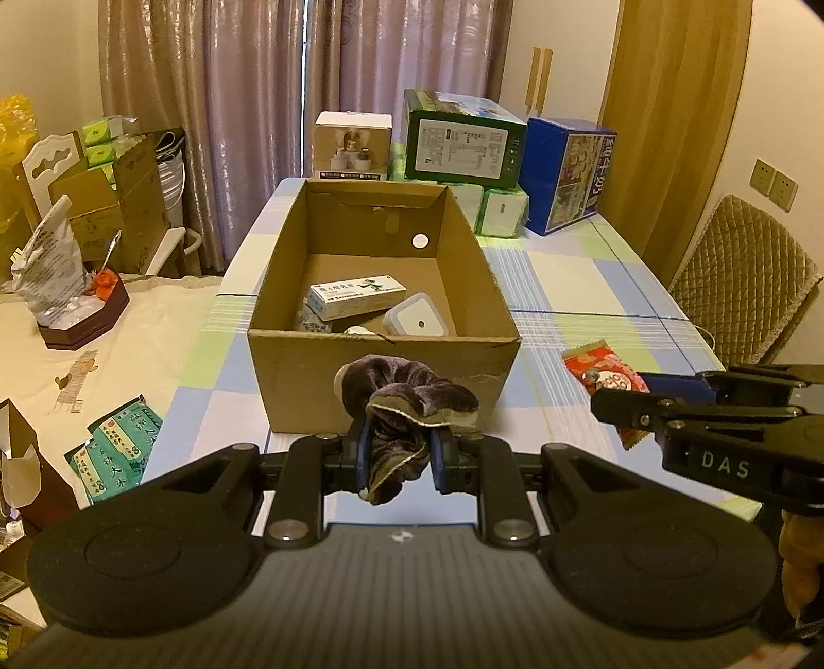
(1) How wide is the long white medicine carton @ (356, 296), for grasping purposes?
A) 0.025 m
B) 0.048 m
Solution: B
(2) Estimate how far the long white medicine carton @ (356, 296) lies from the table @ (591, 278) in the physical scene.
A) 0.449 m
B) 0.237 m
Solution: A
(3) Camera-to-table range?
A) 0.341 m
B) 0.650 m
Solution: B
